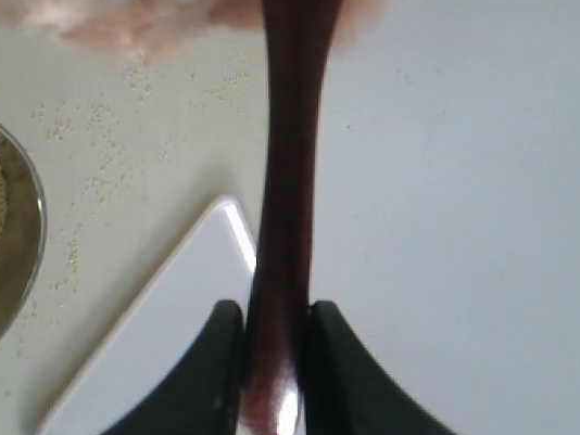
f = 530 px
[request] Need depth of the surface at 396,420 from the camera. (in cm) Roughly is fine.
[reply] 7 cm
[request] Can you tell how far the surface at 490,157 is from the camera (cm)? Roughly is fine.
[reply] 48 cm
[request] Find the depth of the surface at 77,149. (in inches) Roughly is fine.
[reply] 13 in
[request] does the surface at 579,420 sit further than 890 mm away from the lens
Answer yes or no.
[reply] no
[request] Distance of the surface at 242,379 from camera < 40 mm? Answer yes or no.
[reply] no
